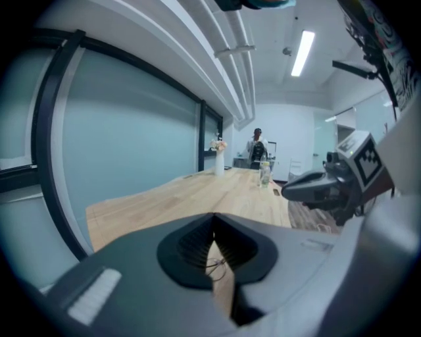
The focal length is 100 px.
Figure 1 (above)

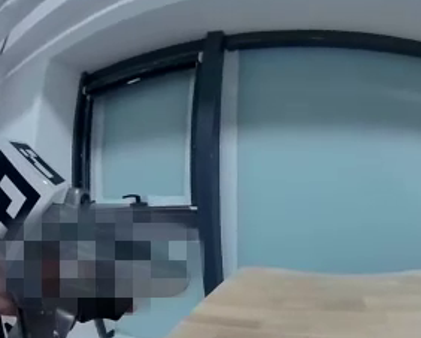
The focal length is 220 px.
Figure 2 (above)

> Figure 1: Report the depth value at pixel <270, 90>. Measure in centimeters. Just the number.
259.3
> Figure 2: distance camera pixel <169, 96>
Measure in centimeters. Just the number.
131.3
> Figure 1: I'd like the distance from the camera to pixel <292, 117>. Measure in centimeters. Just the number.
246.9
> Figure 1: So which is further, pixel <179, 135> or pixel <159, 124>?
pixel <179, 135>
